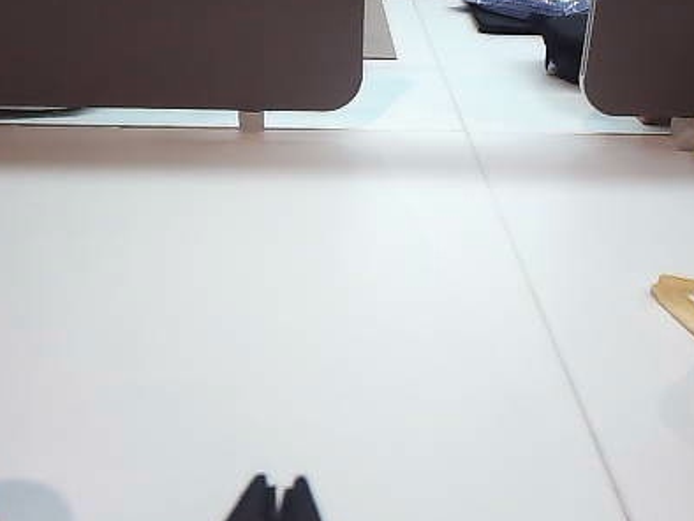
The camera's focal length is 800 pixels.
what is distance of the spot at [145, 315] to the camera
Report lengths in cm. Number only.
45.8
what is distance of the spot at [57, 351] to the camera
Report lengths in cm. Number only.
42.7
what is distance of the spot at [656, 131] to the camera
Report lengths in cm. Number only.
75.1
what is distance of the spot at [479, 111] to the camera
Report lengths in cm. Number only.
79.5
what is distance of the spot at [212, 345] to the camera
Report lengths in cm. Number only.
43.3
